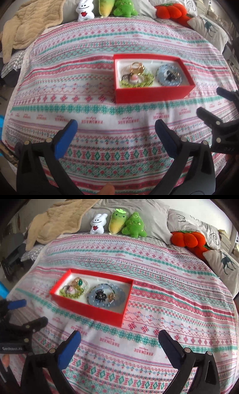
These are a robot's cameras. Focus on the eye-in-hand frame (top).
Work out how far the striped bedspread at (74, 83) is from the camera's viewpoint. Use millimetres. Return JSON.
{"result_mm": 194}

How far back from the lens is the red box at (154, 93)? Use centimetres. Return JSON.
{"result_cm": 16}

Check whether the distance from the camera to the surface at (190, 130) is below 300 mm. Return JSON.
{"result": true}

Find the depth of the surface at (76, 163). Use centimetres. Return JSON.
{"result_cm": 12}

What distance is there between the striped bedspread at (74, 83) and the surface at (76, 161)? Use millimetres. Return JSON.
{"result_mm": 163}

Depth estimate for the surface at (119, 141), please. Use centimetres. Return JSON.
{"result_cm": 15}

